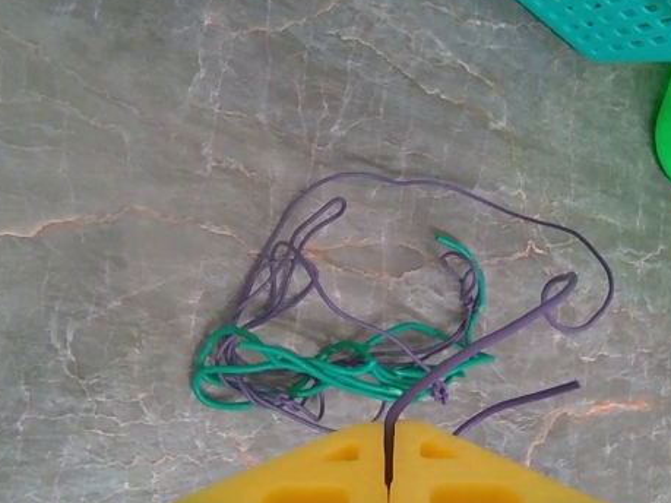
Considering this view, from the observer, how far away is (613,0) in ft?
0.78

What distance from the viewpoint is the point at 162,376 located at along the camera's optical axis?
0.755 ft

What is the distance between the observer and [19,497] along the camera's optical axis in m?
0.21

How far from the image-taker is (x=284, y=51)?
248mm

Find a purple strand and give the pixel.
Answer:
[503,326]

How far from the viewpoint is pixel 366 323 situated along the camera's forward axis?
10.36 inches

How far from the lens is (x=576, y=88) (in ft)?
1.03

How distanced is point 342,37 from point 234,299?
0.13 meters

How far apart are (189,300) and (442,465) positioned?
0.17 m

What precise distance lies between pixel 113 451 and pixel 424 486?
0.18 meters

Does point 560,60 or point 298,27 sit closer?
point 298,27

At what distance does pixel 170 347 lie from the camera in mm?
231

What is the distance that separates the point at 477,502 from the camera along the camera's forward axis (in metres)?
0.07

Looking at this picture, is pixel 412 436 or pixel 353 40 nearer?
pixel 412 436

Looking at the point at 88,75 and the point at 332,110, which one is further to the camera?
the point at 332,110

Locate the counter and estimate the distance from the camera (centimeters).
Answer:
(95, 106), 22.0 centimeters

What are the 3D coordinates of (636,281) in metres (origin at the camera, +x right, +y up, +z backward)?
(0.182, -0.018, -0.333)

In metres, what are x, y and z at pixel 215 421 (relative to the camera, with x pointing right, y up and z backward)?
(-0.048, -0.069, -0.238)

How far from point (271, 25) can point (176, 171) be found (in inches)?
2.98
